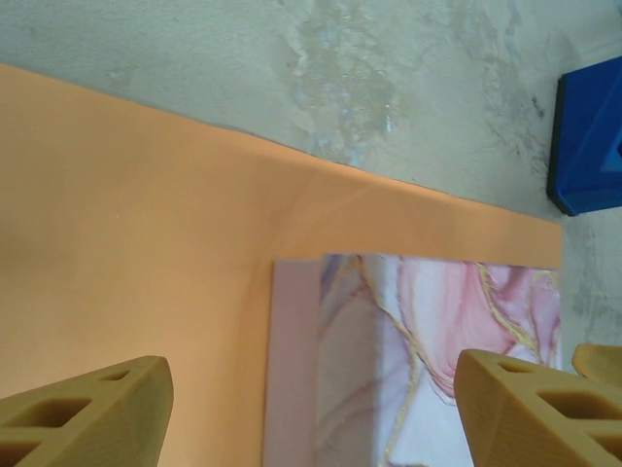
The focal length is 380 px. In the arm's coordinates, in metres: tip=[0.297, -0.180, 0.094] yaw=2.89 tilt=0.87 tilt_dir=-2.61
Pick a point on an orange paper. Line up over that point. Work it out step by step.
Orange paper: pixel (148, 219)
Spot straight below the gripper: (188, 332)
Error right in the image ~ -0.018 m
Error up in the image ~ 0.044 m
Image right, in the arm's axes = (cos(yaw), sin(yaw)) = (cos(2.89), sin(2.89)) = (-0.969, 0.249)
Image up, in the arm's axes = (-sin(yaw), cos(yaw)) = (-0.249, -0.969)
Move = error right * image right + error up * image up = -0.018 * (-0.969, 0.249) + 0.044 * (-0.249, -0.969) = (0.006, -0.047) m
Goal = tip + move = (0.297, -0.180) + (0.006, -0.047) = (0.303, -0.227) m
Distance to move = sqrt(0.006**2 + (-0.047)**2) = 0.047 m
Lined up to begin with (within 0.02 m)? 0.047 >= 0.02, so no
